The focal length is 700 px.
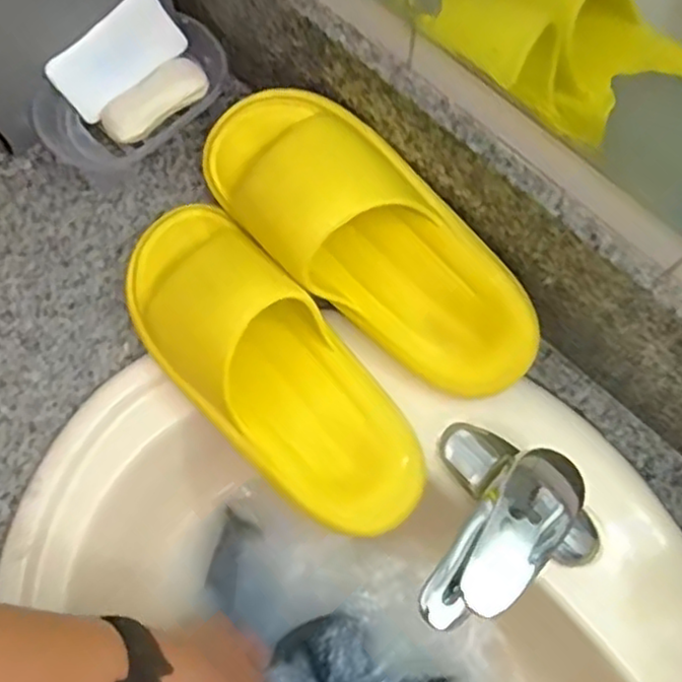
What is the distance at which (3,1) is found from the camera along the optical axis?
690 millimetres

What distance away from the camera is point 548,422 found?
0.524m

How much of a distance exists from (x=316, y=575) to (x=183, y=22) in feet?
1.532

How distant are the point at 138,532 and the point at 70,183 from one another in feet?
0.951

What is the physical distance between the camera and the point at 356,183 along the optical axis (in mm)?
444

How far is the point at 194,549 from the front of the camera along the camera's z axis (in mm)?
572

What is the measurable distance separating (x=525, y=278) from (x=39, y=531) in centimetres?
38.3

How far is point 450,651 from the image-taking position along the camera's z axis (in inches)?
22.57

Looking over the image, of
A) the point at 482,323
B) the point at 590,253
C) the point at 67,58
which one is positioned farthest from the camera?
the point at 67,58

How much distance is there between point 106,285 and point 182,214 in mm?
93

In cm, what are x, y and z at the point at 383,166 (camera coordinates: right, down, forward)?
(2.8, -11.4, 46.1)

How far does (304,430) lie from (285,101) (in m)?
0.227

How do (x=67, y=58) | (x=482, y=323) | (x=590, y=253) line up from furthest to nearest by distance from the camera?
(x=67, y=58) > (x=482, y=323) > (x=590, y=253)

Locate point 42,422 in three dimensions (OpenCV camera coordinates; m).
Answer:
(-0.222, 0.061, 0.524)

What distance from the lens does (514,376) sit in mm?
495

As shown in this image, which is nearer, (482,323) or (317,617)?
(482,323)

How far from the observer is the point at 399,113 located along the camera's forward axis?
46.4 centimetres

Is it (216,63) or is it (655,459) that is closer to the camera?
(655,459)

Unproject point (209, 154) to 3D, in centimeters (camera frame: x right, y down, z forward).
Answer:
(-9.5, -13.5, 51.1)

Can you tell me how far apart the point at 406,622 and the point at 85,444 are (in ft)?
0.959

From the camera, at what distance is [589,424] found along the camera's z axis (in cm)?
53.1

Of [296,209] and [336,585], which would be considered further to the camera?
[336,585]

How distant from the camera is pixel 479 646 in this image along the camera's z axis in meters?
0.570
